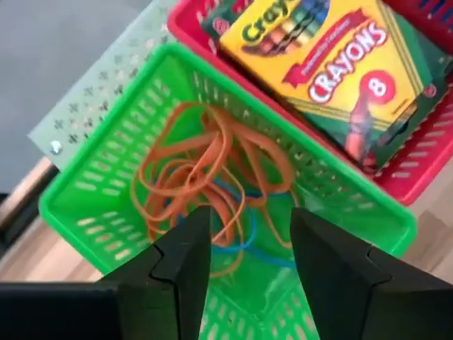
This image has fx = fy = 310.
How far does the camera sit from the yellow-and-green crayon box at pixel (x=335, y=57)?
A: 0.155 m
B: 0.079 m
A
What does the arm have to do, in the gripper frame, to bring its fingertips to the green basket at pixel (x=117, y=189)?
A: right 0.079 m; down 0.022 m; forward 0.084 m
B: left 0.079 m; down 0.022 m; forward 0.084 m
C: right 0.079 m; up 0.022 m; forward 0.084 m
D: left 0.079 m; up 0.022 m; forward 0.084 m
B
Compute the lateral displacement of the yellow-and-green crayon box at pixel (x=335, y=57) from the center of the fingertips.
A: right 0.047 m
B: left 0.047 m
A
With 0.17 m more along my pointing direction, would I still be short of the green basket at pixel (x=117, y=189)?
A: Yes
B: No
B
